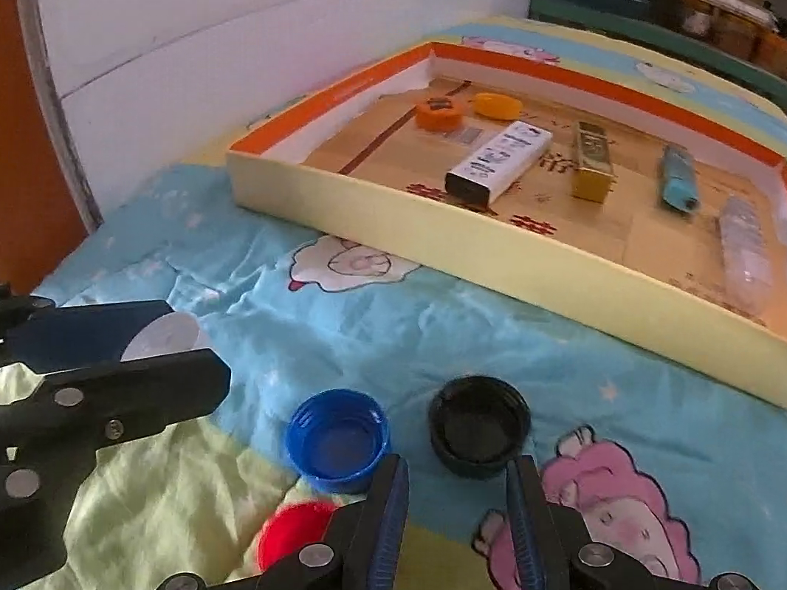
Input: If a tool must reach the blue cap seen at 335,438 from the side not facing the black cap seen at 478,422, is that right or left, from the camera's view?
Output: left
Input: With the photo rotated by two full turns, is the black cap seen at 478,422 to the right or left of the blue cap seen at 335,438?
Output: right
